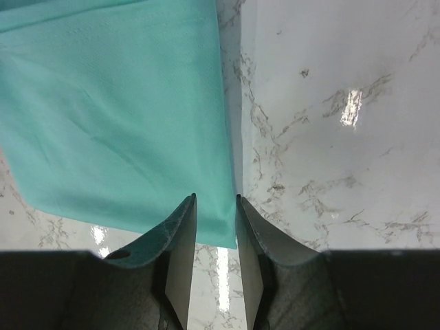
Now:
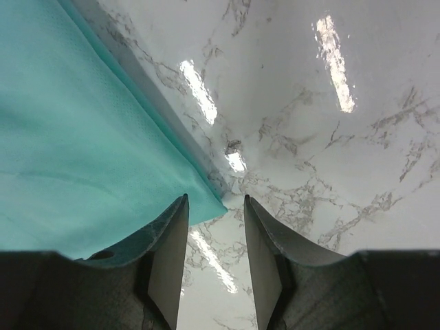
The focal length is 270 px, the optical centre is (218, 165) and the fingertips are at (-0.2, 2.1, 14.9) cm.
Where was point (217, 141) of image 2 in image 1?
[267, 179]
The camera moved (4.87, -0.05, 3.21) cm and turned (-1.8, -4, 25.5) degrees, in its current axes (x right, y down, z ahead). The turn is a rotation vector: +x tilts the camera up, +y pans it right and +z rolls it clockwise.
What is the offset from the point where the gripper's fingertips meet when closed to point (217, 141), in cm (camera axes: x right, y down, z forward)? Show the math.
Match in image 1: (267, 179)
Lens distortion: small
With the camera's turn undone = (267, 179) rotated by (1.8, 4, -25.5) degrees = (286, 144)
Parallax in x = 286 - 217 = 69 px
Pixels from centre = 286 - 218 = 68 px
Depth = (focal length * move right - pixels from centre * move ahead) / parallax = (270 * 4.87 - 68 * 3.21) / 69 = (1314.9 - 218.28) / 69 = 1096.62 / 69 = 15.9 cm
Right of the camera = (x - centre x) * depth / focal length = (217 - 218) * 15.9 / 270 = -0.1 cm
Down from the camera = (y - centre y) * depth / focal length = (141 - 165) * 15.9 / 270 = -1.4 cm
From the fingertips = (right, down, depth) - fingertips = (-0.1, -1.4, 15.9) - (-0.2, 2.1, 14.9) = (0.1, -3.5, 1.0) cm
Would closing now pinch that exact spot? no
